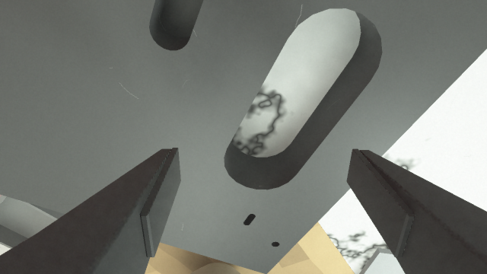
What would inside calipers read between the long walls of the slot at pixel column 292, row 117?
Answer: 37 millimeters
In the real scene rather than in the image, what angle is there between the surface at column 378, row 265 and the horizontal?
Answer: 0 degrees
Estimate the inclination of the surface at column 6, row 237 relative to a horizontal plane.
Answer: 90 degrees
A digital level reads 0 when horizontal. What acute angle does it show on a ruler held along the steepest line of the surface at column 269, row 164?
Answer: 90 degrees
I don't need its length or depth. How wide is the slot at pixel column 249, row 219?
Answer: 4 millimeters
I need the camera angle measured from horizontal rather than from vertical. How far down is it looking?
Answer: 55 degrees
